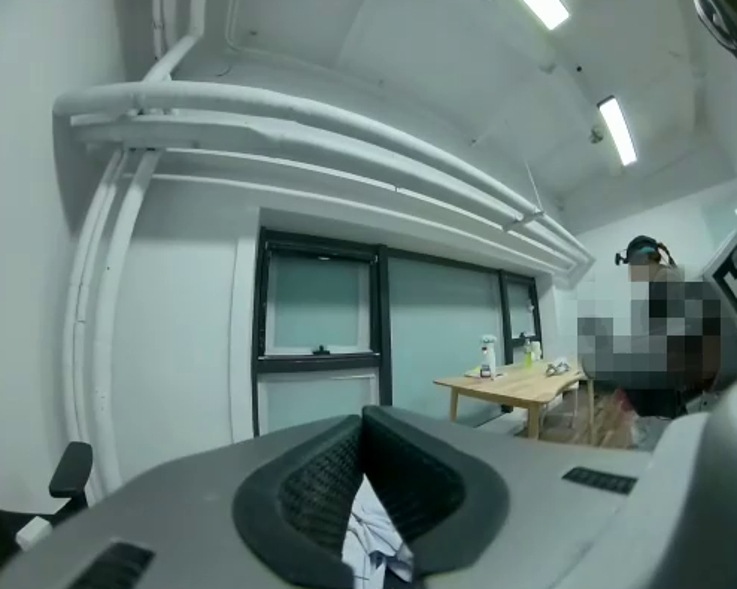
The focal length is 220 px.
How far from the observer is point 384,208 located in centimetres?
151.2

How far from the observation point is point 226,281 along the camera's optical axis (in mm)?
998

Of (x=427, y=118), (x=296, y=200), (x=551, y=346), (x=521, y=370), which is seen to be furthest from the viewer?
(x=551, y=346)

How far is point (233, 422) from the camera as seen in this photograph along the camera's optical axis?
0.89 m

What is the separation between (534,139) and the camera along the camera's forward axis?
208.8cm

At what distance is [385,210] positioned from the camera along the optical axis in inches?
59.55

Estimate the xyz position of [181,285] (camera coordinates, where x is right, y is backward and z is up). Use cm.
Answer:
(-89.9, -89.4, 4.5)

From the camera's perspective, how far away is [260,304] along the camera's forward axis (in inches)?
50.96

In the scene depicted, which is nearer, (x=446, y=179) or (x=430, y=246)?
(x=446, y=179)

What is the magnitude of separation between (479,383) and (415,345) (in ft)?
2.07

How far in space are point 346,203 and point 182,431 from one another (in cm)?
155.7

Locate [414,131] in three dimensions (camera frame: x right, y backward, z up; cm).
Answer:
(40.1, -169.6, 141.2)

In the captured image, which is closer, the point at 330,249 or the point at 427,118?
the point at 330,249

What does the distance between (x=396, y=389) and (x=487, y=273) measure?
1.67m

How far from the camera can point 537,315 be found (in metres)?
2.76

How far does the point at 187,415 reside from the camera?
0.80 m

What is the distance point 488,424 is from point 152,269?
9.573 feet
